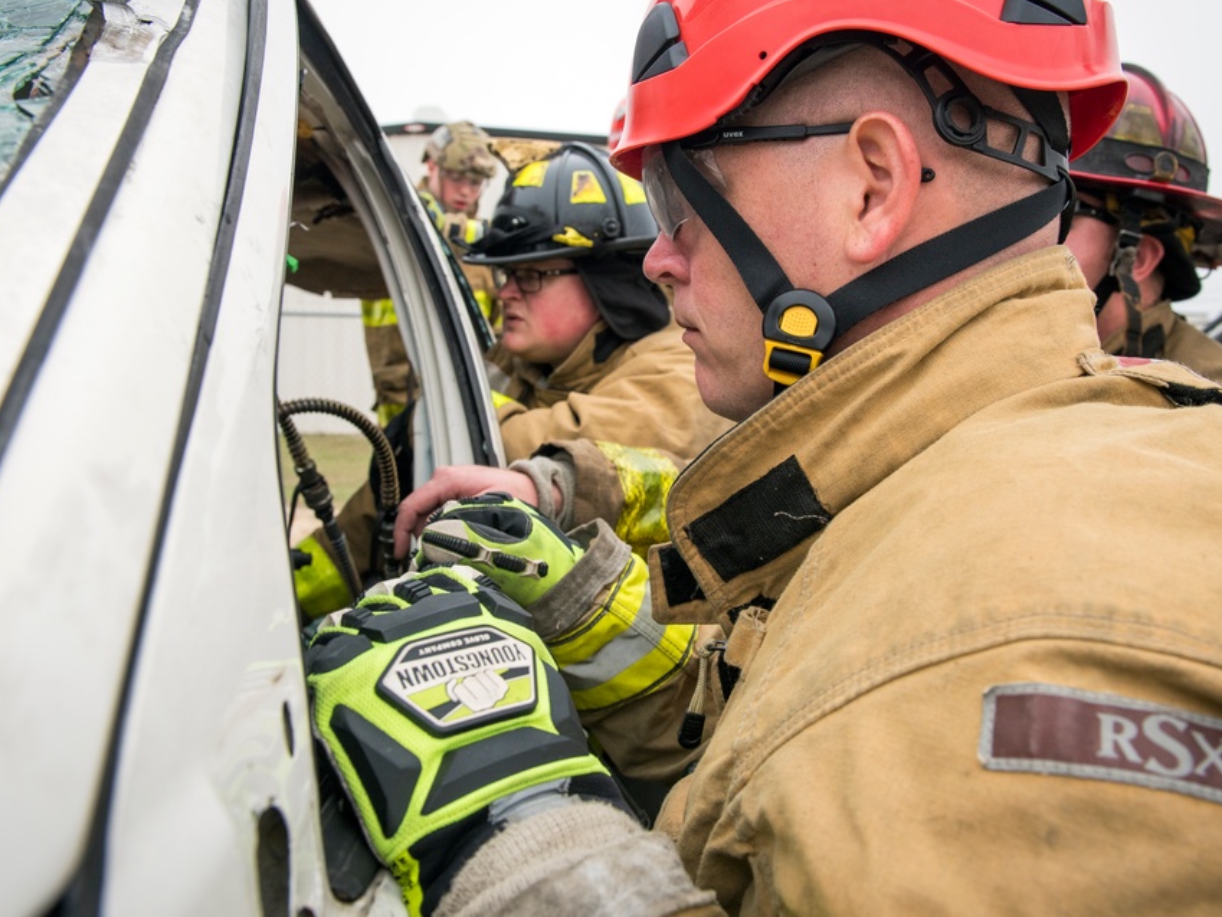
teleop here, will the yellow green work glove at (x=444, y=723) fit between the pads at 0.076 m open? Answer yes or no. no
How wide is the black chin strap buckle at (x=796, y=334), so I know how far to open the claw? about 35 mm
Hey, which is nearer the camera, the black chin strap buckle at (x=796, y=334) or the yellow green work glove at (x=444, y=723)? the yellow green work glove
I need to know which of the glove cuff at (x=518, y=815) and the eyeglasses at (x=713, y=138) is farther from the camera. the eyeglasses
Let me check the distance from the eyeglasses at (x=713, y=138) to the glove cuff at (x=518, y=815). about 369 mm
